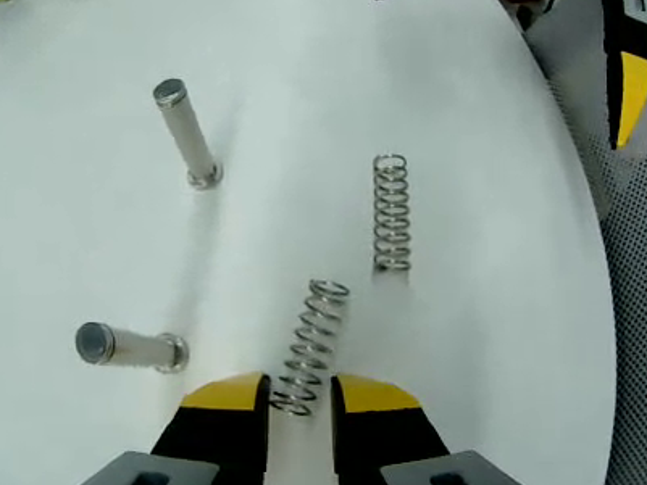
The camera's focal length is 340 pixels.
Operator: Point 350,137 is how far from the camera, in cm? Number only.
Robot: 17.0
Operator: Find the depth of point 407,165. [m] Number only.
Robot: 0.167
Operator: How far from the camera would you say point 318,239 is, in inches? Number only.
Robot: 5.9
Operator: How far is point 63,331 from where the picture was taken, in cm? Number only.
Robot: 12.4
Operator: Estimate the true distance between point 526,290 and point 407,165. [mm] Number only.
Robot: 89
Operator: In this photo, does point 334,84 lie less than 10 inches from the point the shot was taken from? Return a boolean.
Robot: true
